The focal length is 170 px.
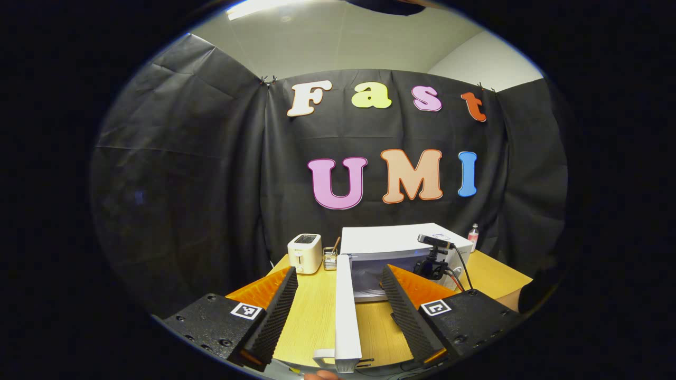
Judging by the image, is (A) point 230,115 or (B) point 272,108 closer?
(A) point 230,115

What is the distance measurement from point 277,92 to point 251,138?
1.405ft

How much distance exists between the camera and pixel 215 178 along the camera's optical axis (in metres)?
0.579

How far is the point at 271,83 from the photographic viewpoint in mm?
894

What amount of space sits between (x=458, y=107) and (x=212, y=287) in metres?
1.710

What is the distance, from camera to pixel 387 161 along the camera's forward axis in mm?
833

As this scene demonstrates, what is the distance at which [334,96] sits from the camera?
33.75 inches

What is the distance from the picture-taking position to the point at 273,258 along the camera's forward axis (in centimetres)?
92.1

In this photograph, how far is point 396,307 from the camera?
3.44 inches

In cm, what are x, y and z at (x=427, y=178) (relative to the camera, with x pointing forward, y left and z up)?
(81.2, -48.3, 9.4)

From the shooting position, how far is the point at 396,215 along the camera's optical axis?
0.847 metres

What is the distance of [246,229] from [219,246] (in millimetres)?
211

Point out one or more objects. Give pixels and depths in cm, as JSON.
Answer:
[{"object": "open door", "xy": [346, 306], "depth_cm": 21.6}, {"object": "tabletop", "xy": [317, 311], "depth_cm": 41.2}, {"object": "toaster", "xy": [305, 253], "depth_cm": 63.7}, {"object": "bottle", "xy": [473, 235], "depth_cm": 66.3}]

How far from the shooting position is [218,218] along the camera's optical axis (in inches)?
23.00

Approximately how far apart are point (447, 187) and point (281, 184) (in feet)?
3.072

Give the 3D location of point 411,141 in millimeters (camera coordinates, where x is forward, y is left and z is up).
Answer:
(817, -400, 320)

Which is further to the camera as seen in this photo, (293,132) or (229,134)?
(293,132)

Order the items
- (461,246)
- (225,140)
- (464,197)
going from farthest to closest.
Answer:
1. (464,197)
2. (225,140)
3. (461,246)
